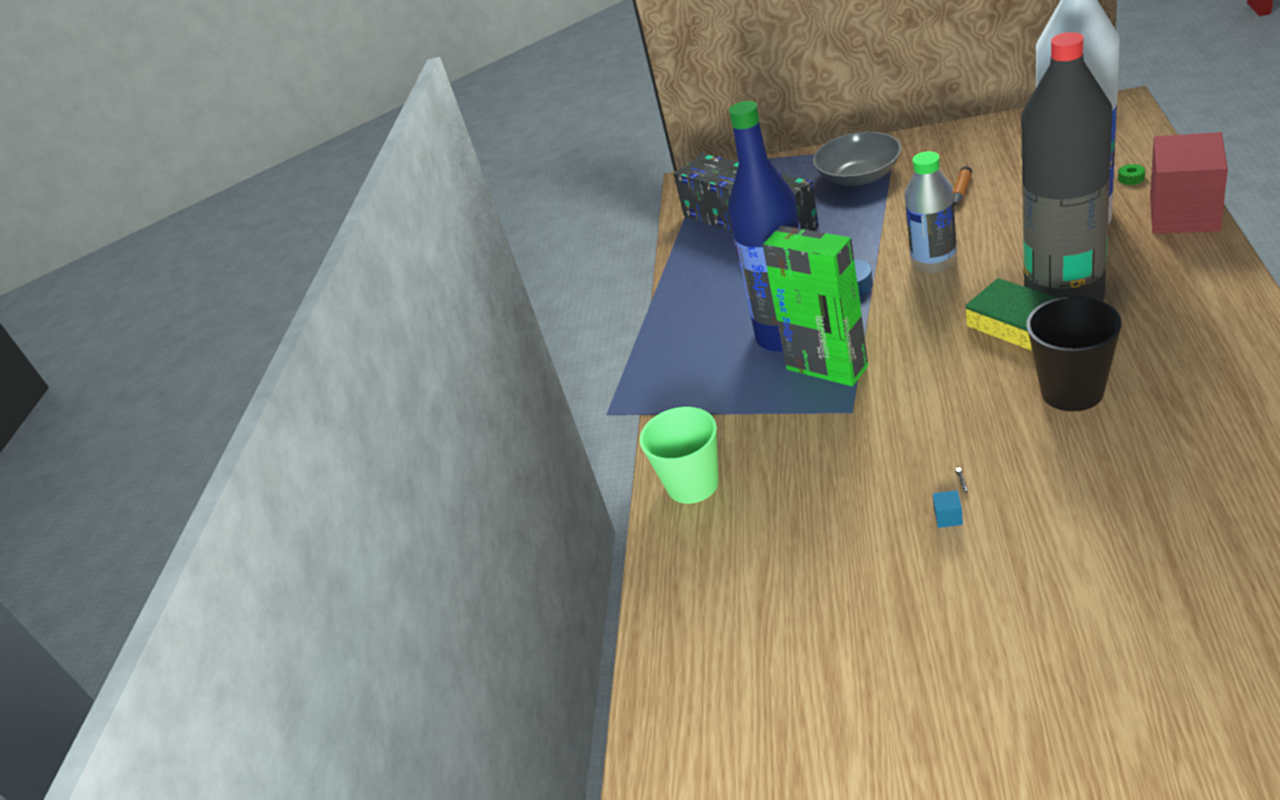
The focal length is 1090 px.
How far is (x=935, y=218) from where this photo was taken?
130.3cm

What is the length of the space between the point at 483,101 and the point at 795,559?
11.550 ft

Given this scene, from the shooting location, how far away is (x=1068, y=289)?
120.8 centimetres

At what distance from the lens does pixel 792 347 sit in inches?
48.98

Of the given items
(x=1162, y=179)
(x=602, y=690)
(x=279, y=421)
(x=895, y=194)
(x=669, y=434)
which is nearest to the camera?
(x=279, y=421)

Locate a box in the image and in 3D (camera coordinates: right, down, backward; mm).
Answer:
(817, 303), at (192, -104, -1173)

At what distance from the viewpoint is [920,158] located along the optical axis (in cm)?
128.5

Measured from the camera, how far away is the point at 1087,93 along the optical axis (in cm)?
107.9

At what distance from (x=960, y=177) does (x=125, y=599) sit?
2.06m

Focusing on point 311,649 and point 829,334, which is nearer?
point 311,649

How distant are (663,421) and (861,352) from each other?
9.69 inches

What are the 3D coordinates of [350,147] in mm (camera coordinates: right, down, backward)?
(-1120, -977, -4198)

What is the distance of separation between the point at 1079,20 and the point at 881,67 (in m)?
0.63

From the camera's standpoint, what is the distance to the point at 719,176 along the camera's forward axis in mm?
1514

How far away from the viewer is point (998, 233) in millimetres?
1384

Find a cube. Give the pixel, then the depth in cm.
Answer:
(947, 509), 102.9 cm

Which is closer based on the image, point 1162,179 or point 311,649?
point 311,649

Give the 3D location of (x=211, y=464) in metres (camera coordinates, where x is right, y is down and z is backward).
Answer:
(-1.114, 0.168, -2.822)

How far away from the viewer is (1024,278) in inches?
49.34
